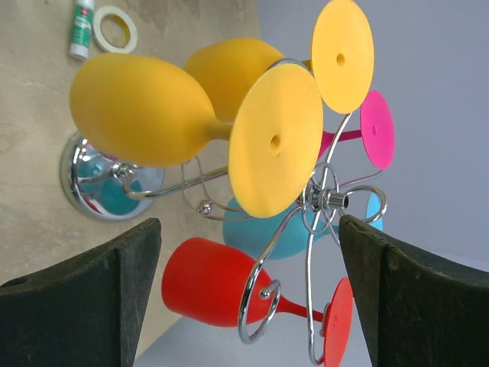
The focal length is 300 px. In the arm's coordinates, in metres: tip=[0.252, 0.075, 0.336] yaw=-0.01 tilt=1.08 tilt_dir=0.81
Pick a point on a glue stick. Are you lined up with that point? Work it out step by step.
Glue stick: at (80, 51)
Going straight down, the gripper lands at: (247, 219)
Gap right in the picture ≈ 0.064 m (measured parallel to the ground, though from here the point appears left of the landing spot)
Gap up in the picture ≈ 0.141 m
Picture right, in the arm's axes = (cos(yaw), sin(yaw)) = (cos(-0.01), sin(-0.01)) = (1.000, -0.010)
Picture up, in the arm's axes = (-sin(yaw), cos(yaw)) = (0.010, 1.000)
Move = gap right × picture right + gap up × picture up = 0.064 × (1.000, -0.010) + 0.141 × (0.010, 1.000) = (0.065, 0.140) m
New position = tip + move = (0.252, 0.075) + (0.065, 0.140) = (0.317, 0.215) m
Length of the move = √(0.065² + 0.140²) = 0.154 m
Lined up (within 0.02 m)? 0.154 ≥ 0.02, so no
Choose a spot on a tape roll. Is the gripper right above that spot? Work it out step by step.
Tape roll: at (99, 17)
Going straight down, the gripper lands at: (247, 219)
Gap right in the picture ≈ 0.096 m (measured parallel to the ground, though from here the point appears left of the landing spot)
Gap up in the picture ≈ 0.190 m
Picture right, in the arm's axes = (cos(yaw), sin(yaw)) = (cos(-0.01), sin(-0.01)) = (1.000, -0.010)
Picture up, in the arm's axes = (-sin(yaw), cos(yaw)) = (0.010, 1.000)
Move = gap right × picture right + gap up × picture up = 0.096 × (1.000, -0.010) + 0.190 × (0.010, 1.000) = (0.098, 0.189) m
New position = tip + move = (0.252, 0.075) + (0.098, 0.189) = (0.350, 0.264) m
Length of the move = √(0.098² + 0.189²) = 0.213 m
Lined up (within 0.02 m)? 0.213 ≥ 0.02, so no
